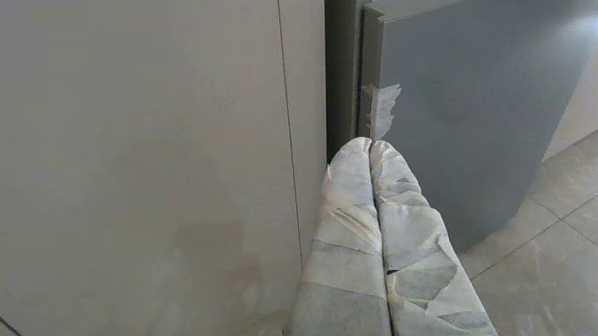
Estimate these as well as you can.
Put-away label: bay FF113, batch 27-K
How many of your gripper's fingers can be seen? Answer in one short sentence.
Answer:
Two of my gripper's fingers can be seen.
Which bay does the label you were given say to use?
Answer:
Bay FF113
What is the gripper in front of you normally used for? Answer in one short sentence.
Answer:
It is normally used for grasping and holding objects.
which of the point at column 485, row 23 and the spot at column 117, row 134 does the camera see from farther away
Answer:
the point at column 485, row 23
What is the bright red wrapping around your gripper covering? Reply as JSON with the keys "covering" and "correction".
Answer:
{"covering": "the gripper's fingers", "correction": "The wrapping is whitish, not bright red."}
